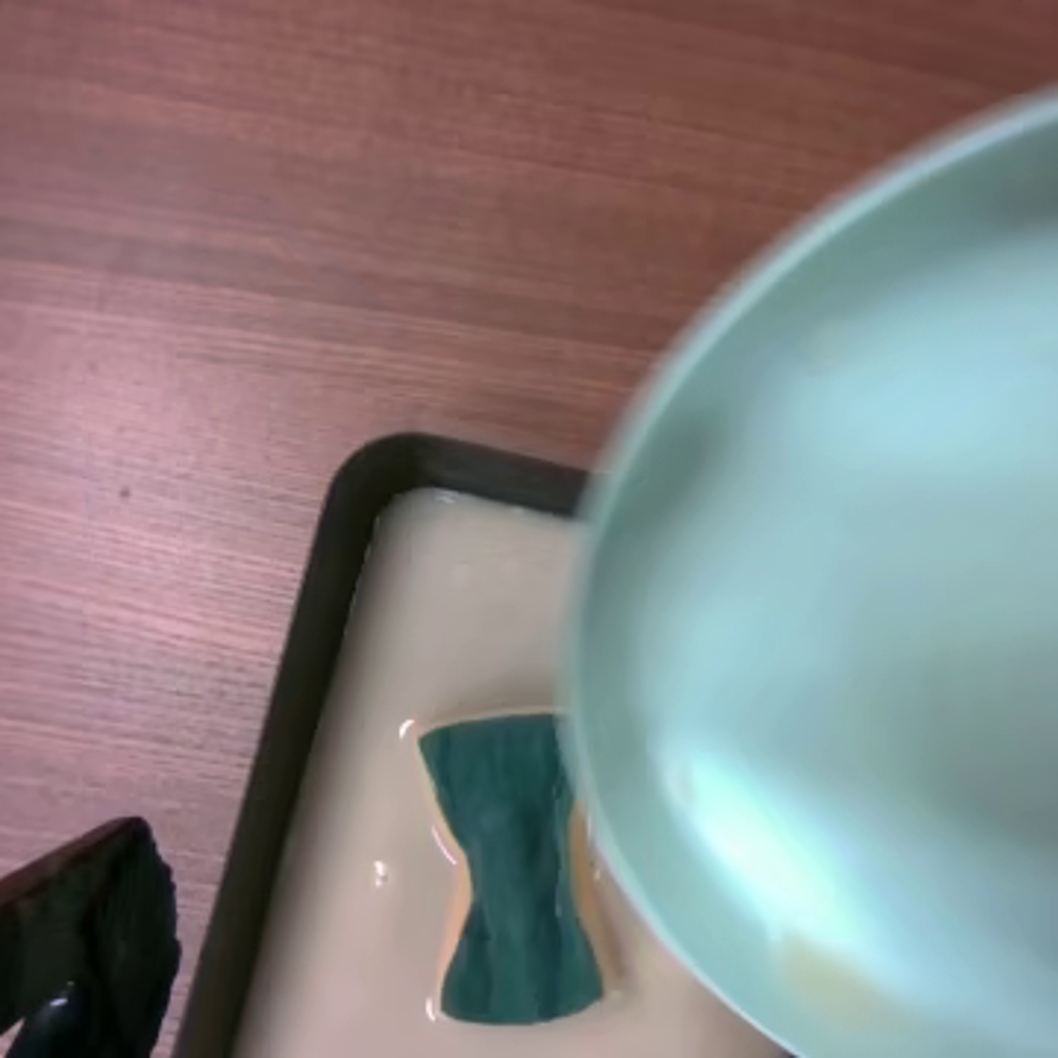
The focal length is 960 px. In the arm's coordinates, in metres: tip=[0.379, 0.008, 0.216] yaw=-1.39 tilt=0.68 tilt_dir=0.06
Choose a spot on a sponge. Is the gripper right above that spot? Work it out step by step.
Sponge: pixel (524, 965)
Going straight down, the gripper lands at: (576, 781)
Error right in the picture ≈ -0.015 m
Error up in the picture ≈ -0.052 m
Picture right, in the arm's axes = (cos(yaw), sin(yaw)) = (cos(-1.39), sin(-1.39)) = (0.180, -0.984)
Picture up, in the arm's axes = (-sin(yaw), cos(yaw)) = (0.984, 0.180)
Move = error right * picture right + error up * picture up = -0.015 * (0.180, -0.984) + (-0.052) * (0.984, 0.180) = (-0.054, 0.005) m
Goal = tip + move = (0.379, 0.008) + (-0.054, 0.005) = (0.325, 0.013) m
Length of the move = sqrt((-0.054)^2 + 0.005^2) = 0.054 m
Lined up (within 0.02 m)? 0.054 >= 0.02, so no
